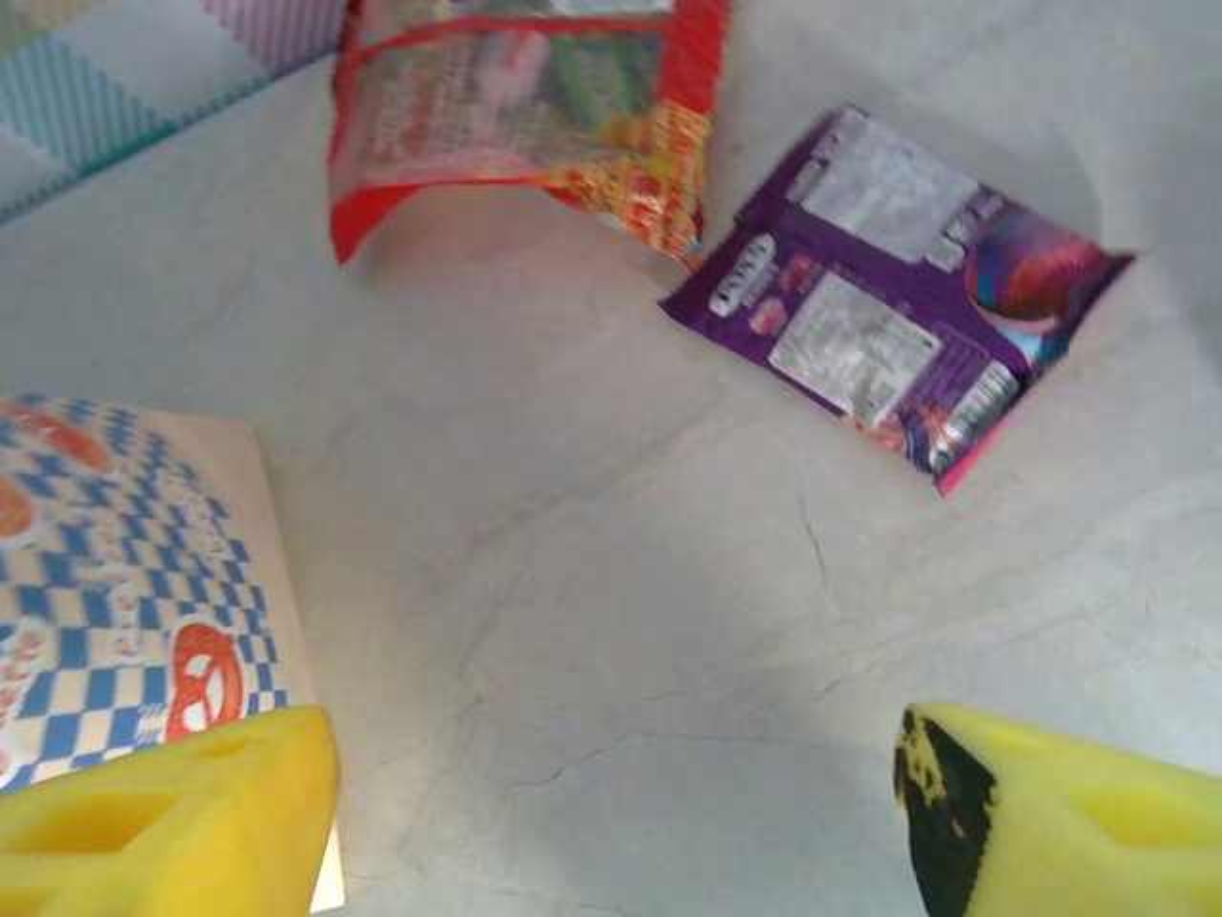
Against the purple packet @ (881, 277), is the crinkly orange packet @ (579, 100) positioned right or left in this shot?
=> Left.
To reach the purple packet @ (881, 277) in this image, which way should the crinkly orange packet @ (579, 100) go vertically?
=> Down.
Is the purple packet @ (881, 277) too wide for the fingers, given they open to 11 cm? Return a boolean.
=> True
